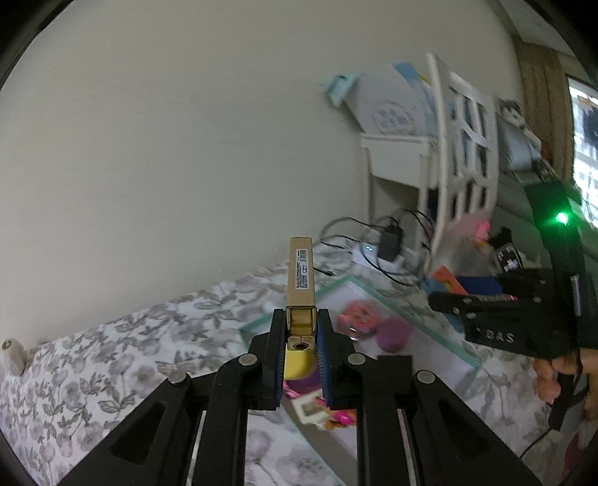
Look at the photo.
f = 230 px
Operator: Work out how much farther the purple disc at (392,333) lies from the camera than the slim gold box at (300,279) does. Use cm. Leave out the unit.
Robot: 16.6
Operator: Work out how much farther the point at (265,242) lies from the camera than the point at (443,338) does. Use cm. Leave out the unit.
Robot: 27.9
Operator: Work out how much farther the point at (489,214) lies from the camera than the green-rimmed tray at (336,285) does. Use cm. Leave out the unit.
Robot: 8.6
Operator: Work out how much farther the point at (259,264) lies from the camera than the point at (222,207) does. Use cm. Leave out the unit.
Robot: 9.5
Operator: Work out how much farther the point at (130,405) lies from the camera than the point at (408,383) does. Use cm. Leave out the unit.
Robot: 15.8
